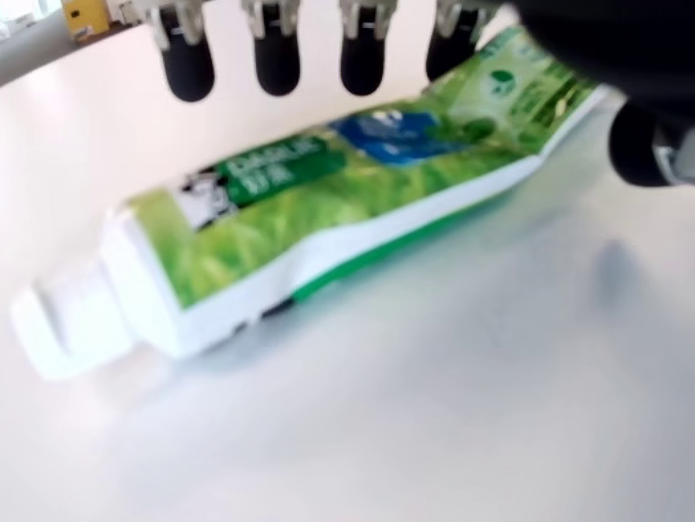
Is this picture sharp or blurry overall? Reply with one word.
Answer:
Blurry
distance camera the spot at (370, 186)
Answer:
About 10.2 cm.
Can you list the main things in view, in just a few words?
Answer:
Toothpaste tube, black-tipped robot fingers, white surface
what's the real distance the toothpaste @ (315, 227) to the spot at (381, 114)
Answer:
About 3.4 cm.
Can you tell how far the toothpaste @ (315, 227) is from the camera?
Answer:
About 9.9 cm.
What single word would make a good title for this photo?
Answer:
Toothpaste
